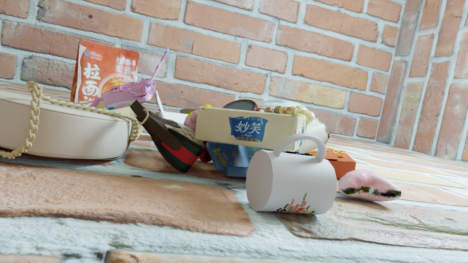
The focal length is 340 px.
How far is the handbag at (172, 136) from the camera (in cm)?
55.4
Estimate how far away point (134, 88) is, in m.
0.651
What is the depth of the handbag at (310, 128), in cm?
78.3
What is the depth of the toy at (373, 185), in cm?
58.5
